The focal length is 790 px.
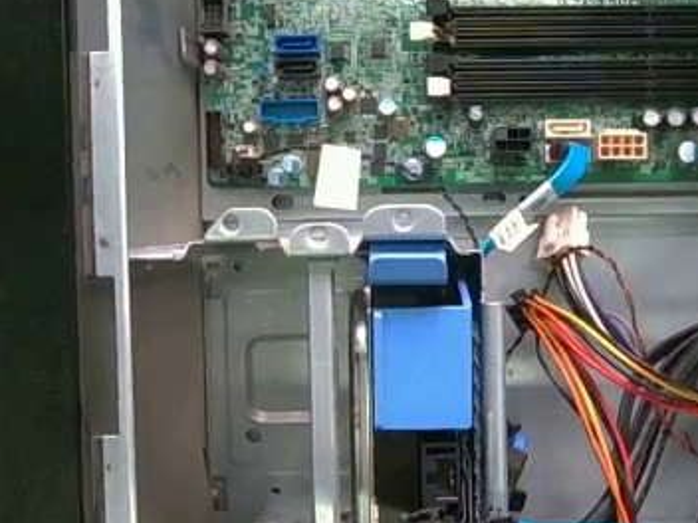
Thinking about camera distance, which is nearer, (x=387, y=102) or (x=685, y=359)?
(x=685, y=359)

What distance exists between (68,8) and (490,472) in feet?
0.438

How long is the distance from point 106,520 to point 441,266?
8.7 cm

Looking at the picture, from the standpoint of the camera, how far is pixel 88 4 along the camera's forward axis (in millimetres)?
159

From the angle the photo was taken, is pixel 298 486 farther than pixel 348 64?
Yes

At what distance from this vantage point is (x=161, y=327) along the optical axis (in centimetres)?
26.9

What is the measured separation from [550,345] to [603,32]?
0.415ft

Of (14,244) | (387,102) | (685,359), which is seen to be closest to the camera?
(14,244)

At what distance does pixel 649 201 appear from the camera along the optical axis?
0.312m

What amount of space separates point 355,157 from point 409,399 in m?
0.112

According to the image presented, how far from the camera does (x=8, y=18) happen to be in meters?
0.156

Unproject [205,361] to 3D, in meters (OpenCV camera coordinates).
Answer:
(-0.059, 0.041, 0.332)

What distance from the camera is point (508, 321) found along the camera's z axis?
0.316 m

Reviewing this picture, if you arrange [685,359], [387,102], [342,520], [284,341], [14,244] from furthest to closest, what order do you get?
1. [284,341]
2. [387,102]
3. [685,359]
4. [342,520]
5. [14,244]

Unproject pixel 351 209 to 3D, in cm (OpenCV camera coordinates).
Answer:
(0.1, -1.7, 25.4)

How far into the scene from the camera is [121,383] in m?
0.165

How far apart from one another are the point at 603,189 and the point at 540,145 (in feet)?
0.107

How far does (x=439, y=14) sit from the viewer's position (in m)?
0.292

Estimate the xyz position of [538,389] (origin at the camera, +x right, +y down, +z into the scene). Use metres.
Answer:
(0.079, 0.053, 0.322)

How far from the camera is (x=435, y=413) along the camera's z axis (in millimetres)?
171

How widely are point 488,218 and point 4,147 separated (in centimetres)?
20.3

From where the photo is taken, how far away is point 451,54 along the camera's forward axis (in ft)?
0.987

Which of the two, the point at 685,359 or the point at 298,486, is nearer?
the point at 685,359
